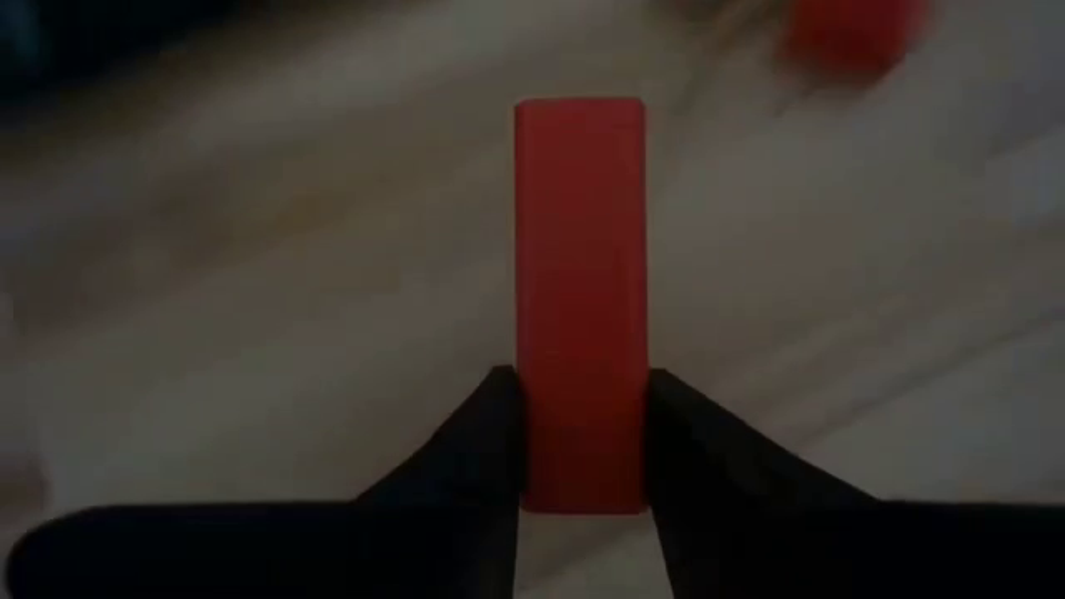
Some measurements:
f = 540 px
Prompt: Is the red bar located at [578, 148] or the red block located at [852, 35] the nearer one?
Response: red bar

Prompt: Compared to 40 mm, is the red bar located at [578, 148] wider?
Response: no

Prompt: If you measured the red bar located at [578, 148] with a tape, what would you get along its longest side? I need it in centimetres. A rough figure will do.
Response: 7

